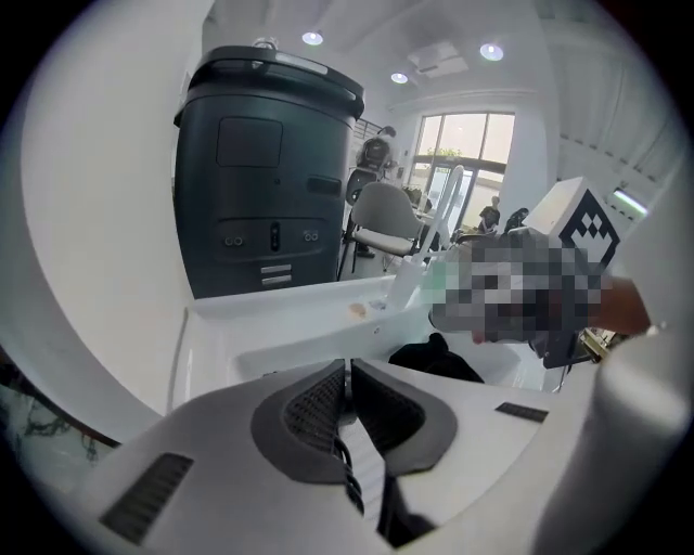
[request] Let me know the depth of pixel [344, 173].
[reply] 49.2 cm.
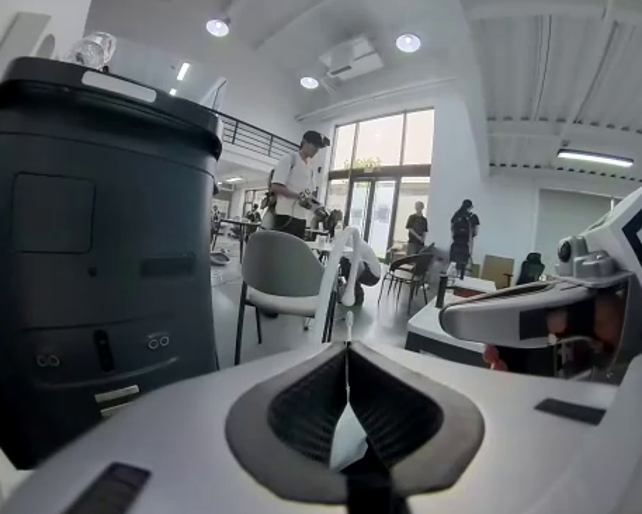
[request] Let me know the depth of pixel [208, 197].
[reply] 47.6 cm.
